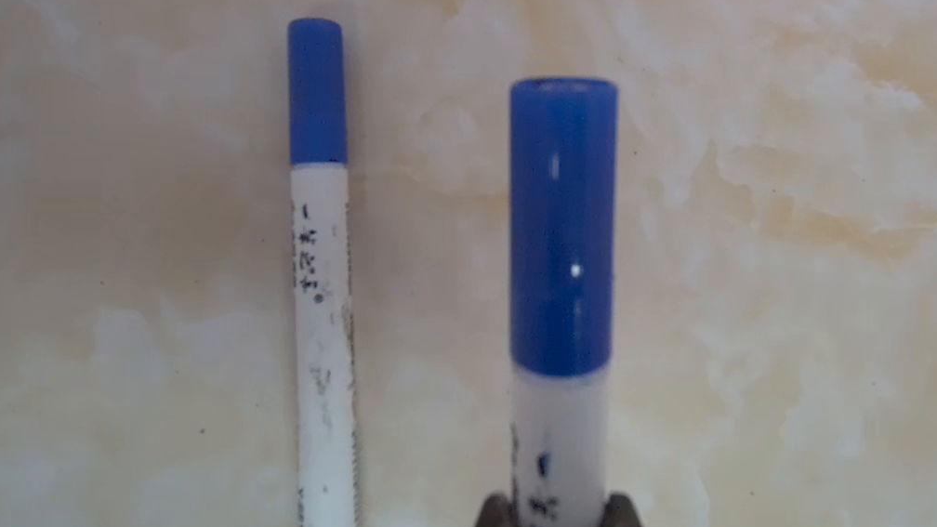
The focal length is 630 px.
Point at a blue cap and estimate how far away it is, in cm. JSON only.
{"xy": [560, 111], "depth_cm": 7.2}
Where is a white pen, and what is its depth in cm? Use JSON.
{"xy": [319, 88], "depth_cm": 15.5}
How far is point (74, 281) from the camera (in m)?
0.154
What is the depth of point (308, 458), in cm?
14.9
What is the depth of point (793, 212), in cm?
18.7
